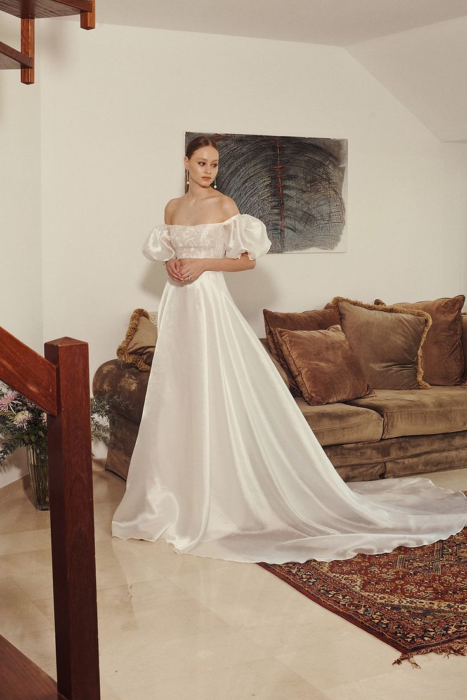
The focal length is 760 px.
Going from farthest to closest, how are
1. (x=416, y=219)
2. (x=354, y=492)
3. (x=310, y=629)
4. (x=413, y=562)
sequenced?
(x=416, y=219) → (x=354, y=492) → (x=413, y=562) → (x=310, y=629)

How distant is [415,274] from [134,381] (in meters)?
2.46

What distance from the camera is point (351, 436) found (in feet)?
13.4

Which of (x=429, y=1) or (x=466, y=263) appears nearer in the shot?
(x=429, y=1)

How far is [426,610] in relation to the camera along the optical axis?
2670 mm

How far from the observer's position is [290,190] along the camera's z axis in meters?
5.02

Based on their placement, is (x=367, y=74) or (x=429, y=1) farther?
(x=367, y=74)

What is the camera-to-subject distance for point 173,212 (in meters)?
3.66

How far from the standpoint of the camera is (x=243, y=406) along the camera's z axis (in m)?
3.41

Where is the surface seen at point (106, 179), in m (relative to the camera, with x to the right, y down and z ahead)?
(-0.77, -1.03, 4.59)

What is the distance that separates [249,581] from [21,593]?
2.84 ft

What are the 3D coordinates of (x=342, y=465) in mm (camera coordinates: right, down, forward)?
(595, 626, 4125)

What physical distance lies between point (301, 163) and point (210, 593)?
3131 mm

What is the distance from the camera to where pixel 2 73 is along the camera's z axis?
3939mm

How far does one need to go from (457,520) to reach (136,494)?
1483 mm

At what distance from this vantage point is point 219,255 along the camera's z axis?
3.52 meters

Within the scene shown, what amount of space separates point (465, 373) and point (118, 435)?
2.28 meters

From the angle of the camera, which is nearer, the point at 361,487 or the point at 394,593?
the point at 394,593

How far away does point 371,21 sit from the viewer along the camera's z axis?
14.8 feet

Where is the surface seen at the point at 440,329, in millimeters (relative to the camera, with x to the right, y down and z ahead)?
(1338, -134, 4918)

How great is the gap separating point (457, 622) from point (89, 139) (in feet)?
11.0

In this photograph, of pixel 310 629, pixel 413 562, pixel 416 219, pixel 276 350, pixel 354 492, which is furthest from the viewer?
pixel 416 219

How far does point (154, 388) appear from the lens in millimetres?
3527
